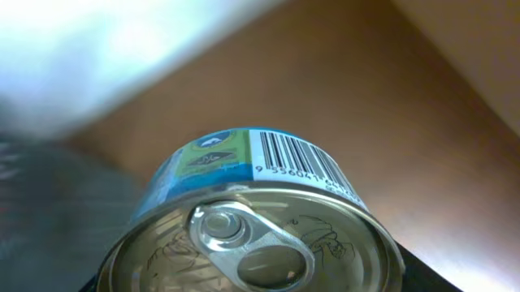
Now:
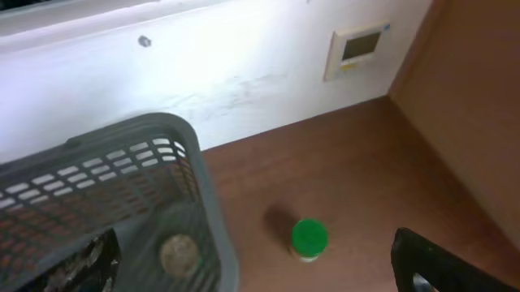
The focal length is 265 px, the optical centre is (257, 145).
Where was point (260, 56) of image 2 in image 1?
out of view
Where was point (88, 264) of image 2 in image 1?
on the gripper
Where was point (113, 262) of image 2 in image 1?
on the gripper
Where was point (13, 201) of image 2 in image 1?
out of view
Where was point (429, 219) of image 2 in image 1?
[412, 123]
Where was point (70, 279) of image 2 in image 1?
on the gripper
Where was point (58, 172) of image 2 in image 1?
out of view
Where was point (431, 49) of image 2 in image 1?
out of view
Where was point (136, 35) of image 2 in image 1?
out of view
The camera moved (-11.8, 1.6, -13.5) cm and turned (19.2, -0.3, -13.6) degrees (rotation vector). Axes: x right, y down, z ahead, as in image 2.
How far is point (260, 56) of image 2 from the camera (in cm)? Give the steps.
Match in image 1: out of view, so can't triangulate
Depth by eye ≈ 50.5 cm
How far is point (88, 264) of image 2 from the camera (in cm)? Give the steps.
Match in image 1: it moves with the camera, so can't triangulate
Depth by eye ≈ 7.7 cm
